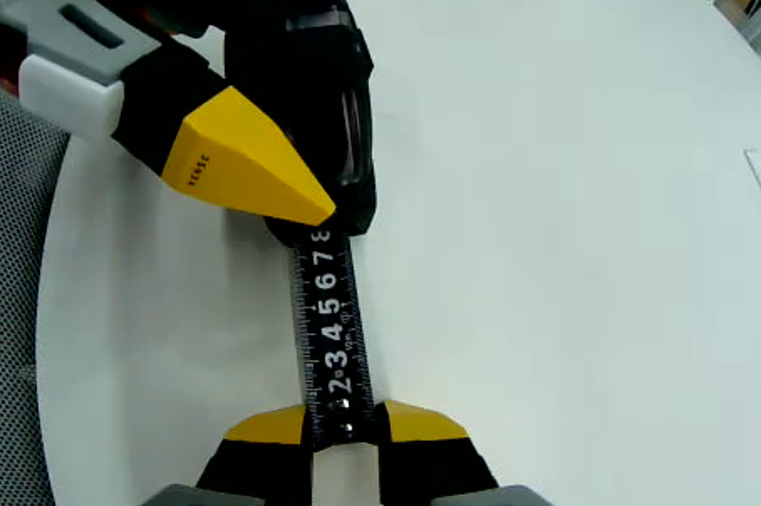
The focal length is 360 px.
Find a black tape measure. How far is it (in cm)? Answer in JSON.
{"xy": [331, 342], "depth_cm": 11.9}
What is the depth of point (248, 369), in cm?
13.3
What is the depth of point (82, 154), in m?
0.186
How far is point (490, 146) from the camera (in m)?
0.167
